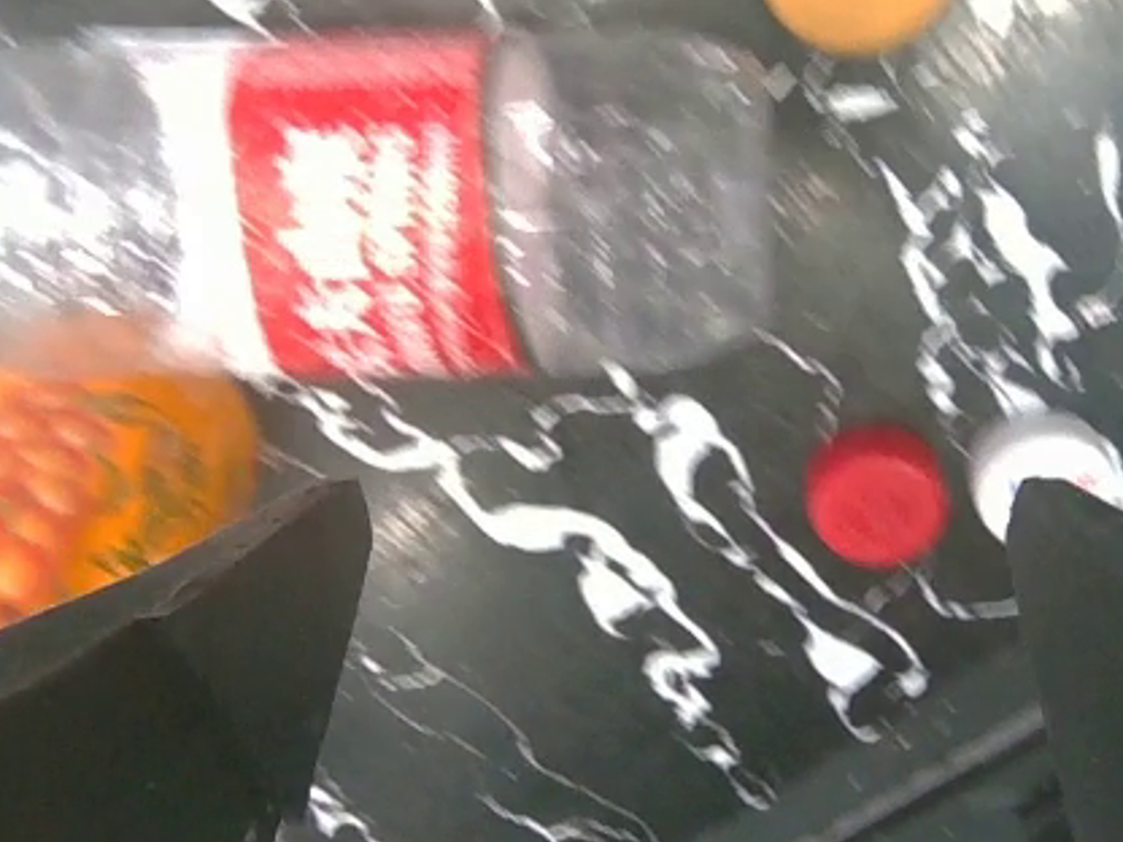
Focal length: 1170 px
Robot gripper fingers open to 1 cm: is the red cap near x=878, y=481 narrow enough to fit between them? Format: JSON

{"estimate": false}

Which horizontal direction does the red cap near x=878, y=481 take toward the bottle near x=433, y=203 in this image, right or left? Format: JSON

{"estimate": "left"}

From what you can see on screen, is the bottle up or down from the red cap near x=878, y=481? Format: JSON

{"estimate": "up"}

